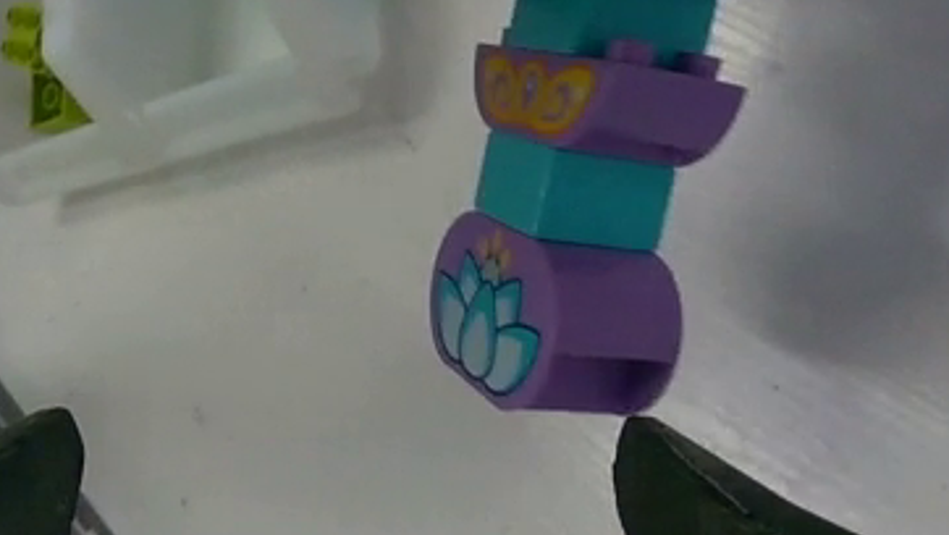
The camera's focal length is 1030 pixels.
[request] If the photo were read like a map with north at the top, which of the purple lego located at <559, 326> or the turquoise brick located at <554, 195> would be further south?
[A] the turquoise brick [B] the purple lego
[reply] B
[request] Suppose the purple lego located at <559, 326> was the goal and the gripper had been traveling to the left as the camera sees it. Has it overshot or stopped short?
[A] stopped short [B] overshot
[reply] B
